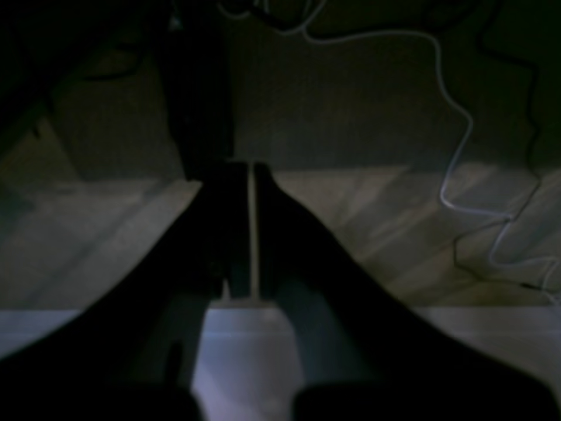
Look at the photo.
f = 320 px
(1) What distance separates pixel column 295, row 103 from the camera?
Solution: 575 mm
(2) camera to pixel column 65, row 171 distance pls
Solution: 662 mm
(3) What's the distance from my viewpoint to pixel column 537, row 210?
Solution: 817 mm
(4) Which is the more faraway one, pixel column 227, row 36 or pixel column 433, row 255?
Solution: Pixel column 433, row 255
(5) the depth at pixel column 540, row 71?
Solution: 571 mm
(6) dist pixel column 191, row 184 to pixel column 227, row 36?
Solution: 327 mm
